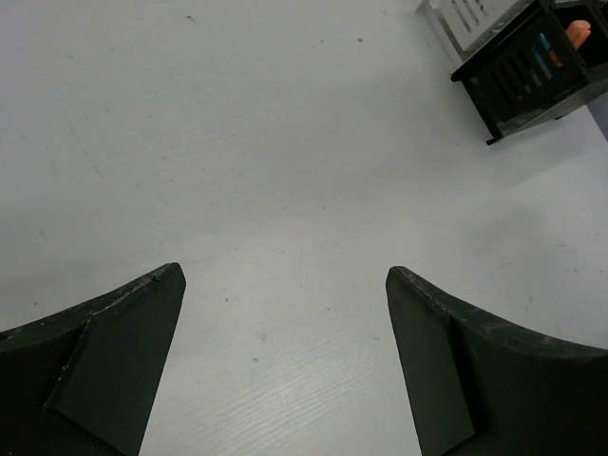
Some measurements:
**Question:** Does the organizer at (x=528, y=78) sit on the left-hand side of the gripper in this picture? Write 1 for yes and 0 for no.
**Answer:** 0

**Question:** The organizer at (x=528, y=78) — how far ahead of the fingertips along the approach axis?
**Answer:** Approximately 0.33 metres.

